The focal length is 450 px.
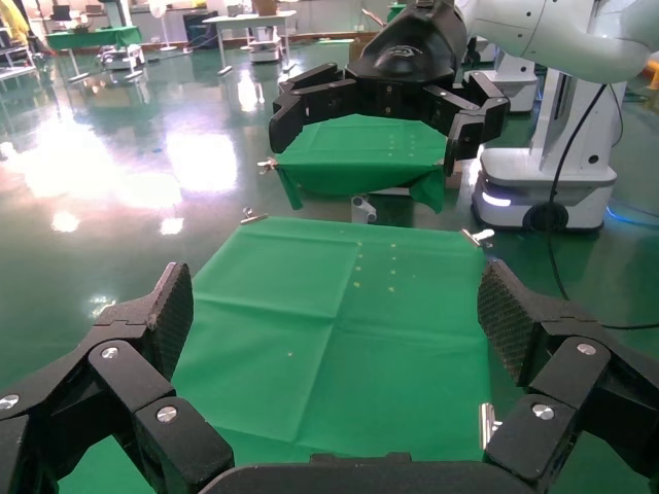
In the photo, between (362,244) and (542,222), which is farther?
(542,222)

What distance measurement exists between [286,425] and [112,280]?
1.372m

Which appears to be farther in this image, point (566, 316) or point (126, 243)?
point (126, 243)

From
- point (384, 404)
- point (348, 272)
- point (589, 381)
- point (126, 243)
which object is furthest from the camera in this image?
point (126, 243)

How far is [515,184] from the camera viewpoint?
1.791m

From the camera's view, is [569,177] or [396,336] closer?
[396,336]

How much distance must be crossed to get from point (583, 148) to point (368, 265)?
1.196 meters

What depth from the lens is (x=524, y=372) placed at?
13.0 centimetres

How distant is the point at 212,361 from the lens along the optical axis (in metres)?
0.730

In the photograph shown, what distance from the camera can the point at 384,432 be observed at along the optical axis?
0.634 m

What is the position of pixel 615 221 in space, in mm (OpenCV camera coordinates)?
(1216, -107, 1966)

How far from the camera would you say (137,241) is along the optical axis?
198.6 cm

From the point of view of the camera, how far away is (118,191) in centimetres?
239.3

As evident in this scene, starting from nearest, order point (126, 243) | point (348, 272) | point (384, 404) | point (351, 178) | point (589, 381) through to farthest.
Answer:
point (589, 381), point (384, 404), point (348, 272), point (351, 178), point (126, 243)

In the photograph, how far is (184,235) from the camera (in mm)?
2039

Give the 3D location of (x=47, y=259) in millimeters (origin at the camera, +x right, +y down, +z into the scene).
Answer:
(-1208, 55, 1849)

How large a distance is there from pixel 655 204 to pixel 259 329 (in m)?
2.110

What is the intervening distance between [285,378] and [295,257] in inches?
13.39

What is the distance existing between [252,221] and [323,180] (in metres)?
0.367

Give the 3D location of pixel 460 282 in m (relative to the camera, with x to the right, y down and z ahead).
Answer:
(0.267, 0.073, 0.932)

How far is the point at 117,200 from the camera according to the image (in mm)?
2316

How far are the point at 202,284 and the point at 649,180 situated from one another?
2414 millimetres

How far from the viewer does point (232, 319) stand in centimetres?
81.8
